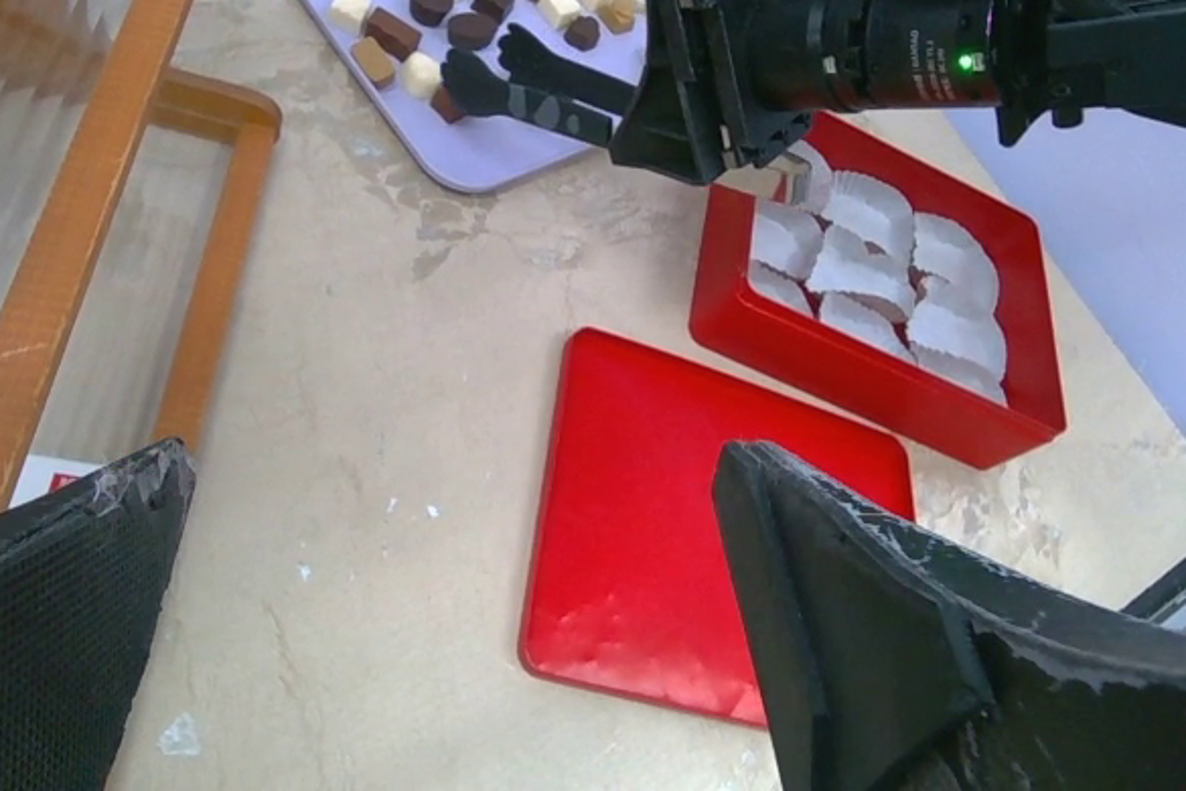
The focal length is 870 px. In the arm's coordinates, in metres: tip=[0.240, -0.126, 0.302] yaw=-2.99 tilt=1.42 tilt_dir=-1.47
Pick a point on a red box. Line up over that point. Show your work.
Red box: pixel (765, 335)
Spot straight below the gripper: (279, 717)
Gap right in the image ≈ 0.258 m
Gap up in the image ≈ 0.226 m
Image right, in the arm's axes = (cos(yaw), sin(yaw)) = (cos(-2.99), sin(-2.99)) = (-0.989, -0.151)
Image up, in the arm's axes = (-sin(yaw), cos(yaw)) = (0.151, -0.989)
Move = gap right × image right + gap up × image up = 0.258 × (-0.989, -0.151) + 0.226 × (0.151, -0.989) = (-0.221, -0.262) m
Target = tip + move = (0.240, -0.126) + (-0.221, -0.262) = (0.019, -0.388) m
Length of the move = √((-0.221)² + (-0.262)²) = 0.343 m
Lined up before moving (within 0.02 m)? 0.343 ≥ 0.02, so no
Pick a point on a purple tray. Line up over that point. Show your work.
Purple tray: pixel (477, 153)
Spot straight below the gripper: (279, 717)
Gap right in the image ≈ 0.075 m
Gap up in the image ≈ 0.345 m
Image right, in the arm's axes = (cos(yaw), sin(yaw)) = (cos(-2.99), sin(-2.99)) = (-0.989, -0.151)
Image up, in the arm's axes = (-sin(yaw), cos(yaw)) = (0.151, -0.989)
Move = gap right × image right + gap up × image up = 0.075 × (-0.989, -0.151) + 0.345 × (0.151, -0.989) = (-0.022, -0.353) m
Target = tip + move = (0.240, -0.126) + (-0.022, -0.353) = (0.218, -0.479) m
Length of the move = √((-0.022)² + (-0.353)²) = 0.354 m
Lined up before moving (within 0.02 m)? 0.354 ≥ 0.02, so no
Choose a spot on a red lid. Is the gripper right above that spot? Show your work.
Red lid: pixel (633, 623)
Spot straight below the gripper: (279, 717)
Gap right in the image ≈ 0.173 m
Gap up in the image ≈ 0.053 m
Image right, in the arm's axes = (cos(yaw), sin(yaw)) = (cos(-2.99), sin(-2.99)) = (-0.989, -0.151)
Image up, in the arm's axes = (-sin(yaw), cos(yaw)) = (0.151, -0.989)
Move = gap right × image right + gap up × image up = 0.173 × (-0.989, -0.151) + 0.053 × (0.151, -0.989) = (-0.163, -0.079) m
Target = tip + move = (0.240, -0.126) + (-0.163, -0.079) = (0.077, -0.205) m
Length of the move = √((-0.163)² + (-0.079)²) = 0.181 m
Lined up (within 0.02 m)? 0.181 ≥ 0.02, so no
